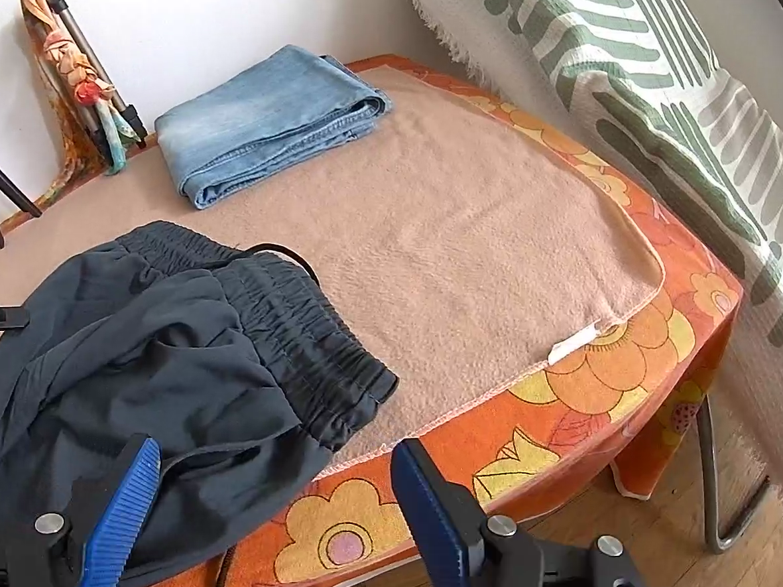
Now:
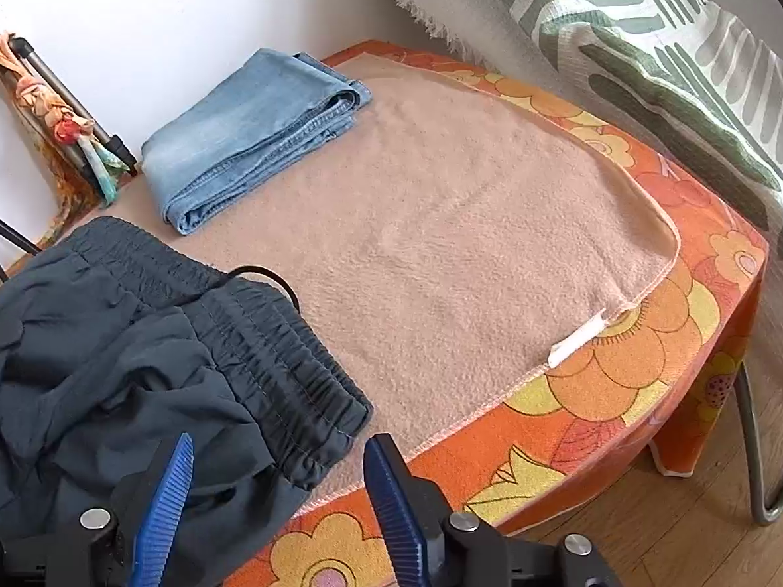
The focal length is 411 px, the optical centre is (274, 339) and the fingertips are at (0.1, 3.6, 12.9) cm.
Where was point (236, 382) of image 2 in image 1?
[262, 347]
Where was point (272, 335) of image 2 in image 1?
[300, 308]
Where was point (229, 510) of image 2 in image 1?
[253, 468]
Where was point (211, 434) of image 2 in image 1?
[234, 395]
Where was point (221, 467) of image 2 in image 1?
[245, 426]
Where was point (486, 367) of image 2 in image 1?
[494, 358]
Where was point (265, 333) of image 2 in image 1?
[294, 305]
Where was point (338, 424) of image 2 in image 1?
[370, 389]
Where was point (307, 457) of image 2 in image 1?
[336, 419]
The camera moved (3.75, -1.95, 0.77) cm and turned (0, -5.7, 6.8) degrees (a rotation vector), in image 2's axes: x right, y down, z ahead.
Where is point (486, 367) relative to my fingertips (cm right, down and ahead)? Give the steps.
Match in image 1: (494, 358)
Lens distortion: too large to triangulate
Depth by eye ≈ 18.8 cm
Right of the camera ≈ 10.8 cm
Down from the camera ≈ 1.4 cm
Offset = (right, down, depth) - fingertips = (10.8, 1.4, 18.8) - (0.1, 3.6, 12.9) = (10.7, -2.2, 5.9) cm
Between the fingers? no
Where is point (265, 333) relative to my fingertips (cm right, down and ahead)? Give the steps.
Match in image 1: (294, 305)
Lens distortion: small
Corrected for the turn = (294, 305) rotated by (0, 5.7, -6.8) degrees = (331, 300)
Shift in x = 331 - 265 = 66 px
Pixels from centre = 331 - 274 = 57 px
Depth = (focal length · move right - pixels from centre · move ahead) / shift = (411 · 3.75 - 57 · 0.77) / 66 = (1541.25 - 43.89) / 66 = 1497.36 / 66 = 22.7 cm
Right of the camera = (x - centre x) · depth / focal length = (265 - 274) · 22.7 / 411 = -0.5 cm
Down from the camera = (y - centre y) · depth / focal length = (333 - 339) · 22.7 / 411 = -0.3 cm
Offset = (right, down, depth) - fingertips = (-0.5, -0.3, 22.7) - (0.1, 3.6, 12.9) = (-0.6, -3.9, 9.8) cm
Between the fingers? no
